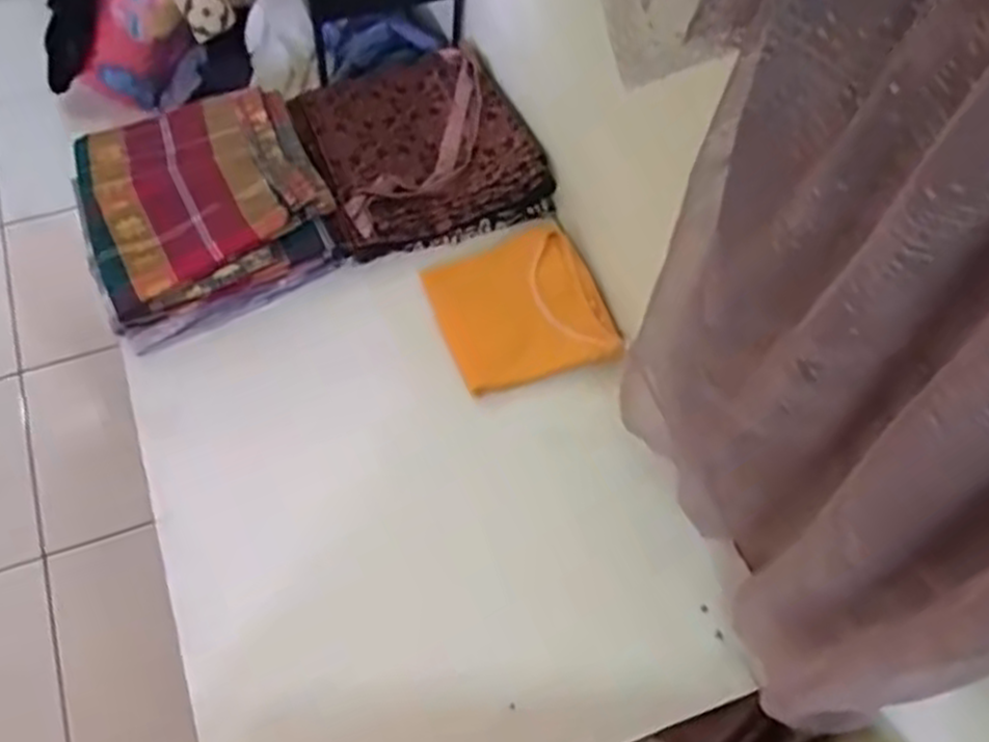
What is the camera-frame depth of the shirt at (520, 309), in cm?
87.7
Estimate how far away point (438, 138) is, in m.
0.935
